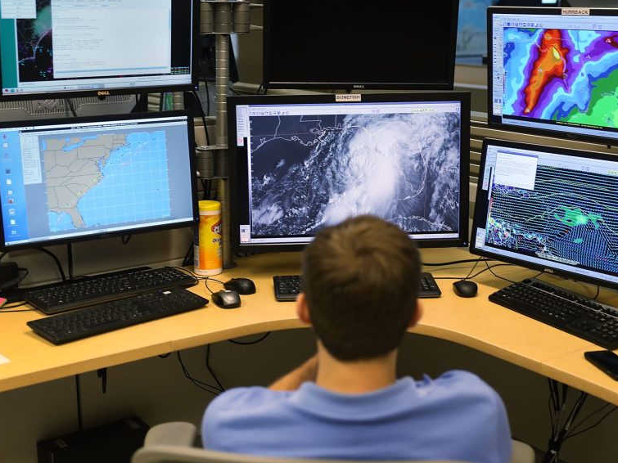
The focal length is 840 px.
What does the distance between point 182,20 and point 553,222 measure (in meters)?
1.07

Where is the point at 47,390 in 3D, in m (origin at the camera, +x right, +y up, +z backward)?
(-0.74, -0.45, -2.39)

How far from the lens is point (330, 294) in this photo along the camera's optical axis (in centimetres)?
106

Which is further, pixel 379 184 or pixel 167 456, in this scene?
pixel 379 184

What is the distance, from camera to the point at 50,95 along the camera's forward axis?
6.66ft

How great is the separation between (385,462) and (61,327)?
3.64ft

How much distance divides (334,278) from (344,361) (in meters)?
0.12

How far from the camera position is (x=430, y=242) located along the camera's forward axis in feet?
7.47

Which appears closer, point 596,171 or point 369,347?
point 369,347

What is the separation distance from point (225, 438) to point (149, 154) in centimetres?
120

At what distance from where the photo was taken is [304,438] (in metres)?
1.03

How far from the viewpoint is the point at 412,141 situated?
2.23 meters

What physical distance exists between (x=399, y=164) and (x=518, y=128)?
32cm

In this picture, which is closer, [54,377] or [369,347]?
[369,347]

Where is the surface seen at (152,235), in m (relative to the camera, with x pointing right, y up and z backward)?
(-0.45, -0.01, -2.41)

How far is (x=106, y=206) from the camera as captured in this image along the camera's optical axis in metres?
2.13

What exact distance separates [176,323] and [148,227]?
355 mm

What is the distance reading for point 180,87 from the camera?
224 cm

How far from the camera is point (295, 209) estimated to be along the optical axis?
224 centimetres

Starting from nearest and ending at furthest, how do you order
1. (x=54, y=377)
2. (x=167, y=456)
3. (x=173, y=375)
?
(x=167, y=456), (x=54, y=377), (x=173, y=375)

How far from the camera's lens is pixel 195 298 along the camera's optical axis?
2061mm

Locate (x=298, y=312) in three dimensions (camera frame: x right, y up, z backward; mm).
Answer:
(-15, -113, -1182)

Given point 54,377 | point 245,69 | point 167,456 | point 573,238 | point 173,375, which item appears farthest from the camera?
point 245,69
